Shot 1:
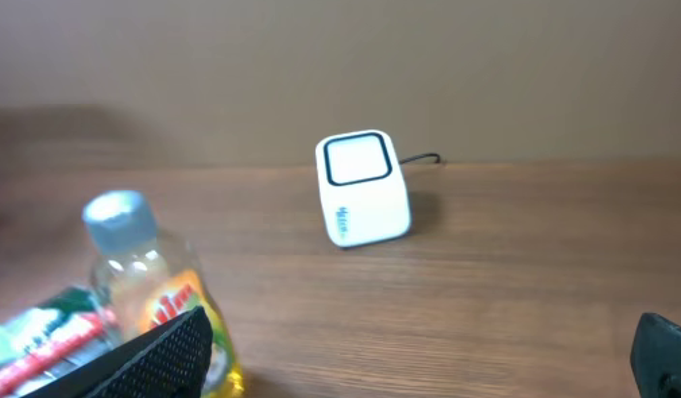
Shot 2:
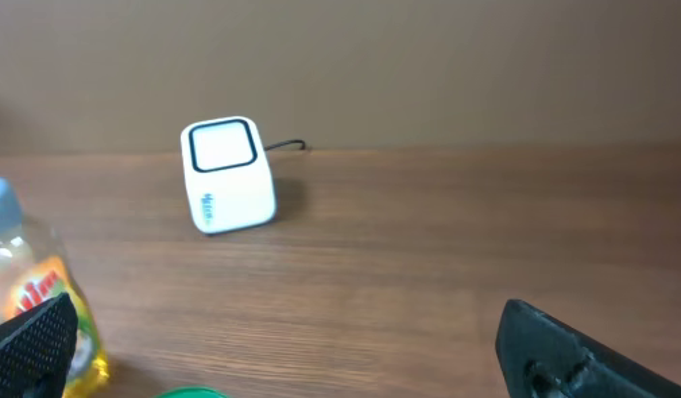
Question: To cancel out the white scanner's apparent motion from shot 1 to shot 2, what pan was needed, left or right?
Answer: Left

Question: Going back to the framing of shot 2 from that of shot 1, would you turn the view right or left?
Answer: Right

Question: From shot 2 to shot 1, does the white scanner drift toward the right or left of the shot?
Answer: Right

